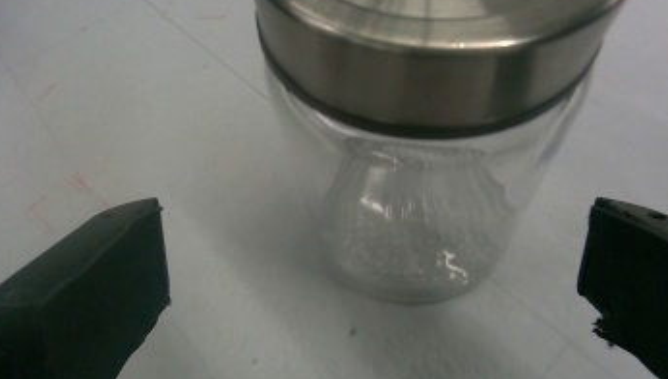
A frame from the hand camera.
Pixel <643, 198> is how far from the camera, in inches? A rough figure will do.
6in.
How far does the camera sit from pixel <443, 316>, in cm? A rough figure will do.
14cm.
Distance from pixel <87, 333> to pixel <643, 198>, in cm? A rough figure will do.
18cm.
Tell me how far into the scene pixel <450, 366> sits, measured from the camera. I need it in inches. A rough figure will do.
5in.
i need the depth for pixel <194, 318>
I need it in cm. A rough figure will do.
15cm.
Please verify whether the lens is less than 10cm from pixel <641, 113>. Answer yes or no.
No.
